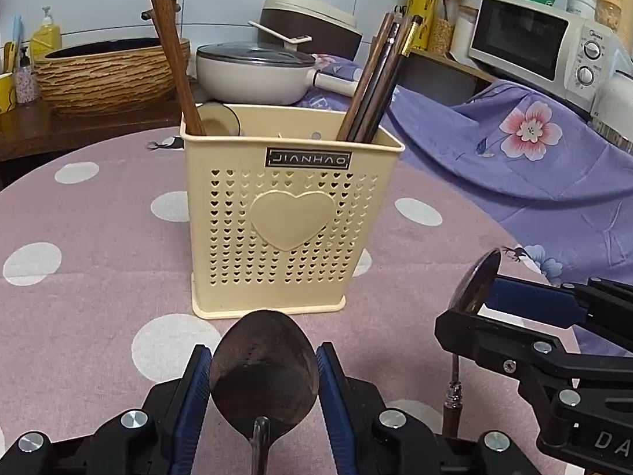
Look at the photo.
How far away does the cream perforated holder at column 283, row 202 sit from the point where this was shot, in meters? ~0.224 m
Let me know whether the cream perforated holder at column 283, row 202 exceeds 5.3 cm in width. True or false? true
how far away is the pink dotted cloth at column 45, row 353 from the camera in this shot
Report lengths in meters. ~0.237 m
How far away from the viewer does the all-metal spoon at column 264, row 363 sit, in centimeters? ~11.1 cm
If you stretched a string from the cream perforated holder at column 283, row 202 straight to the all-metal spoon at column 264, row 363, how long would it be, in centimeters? ~13.3 cm
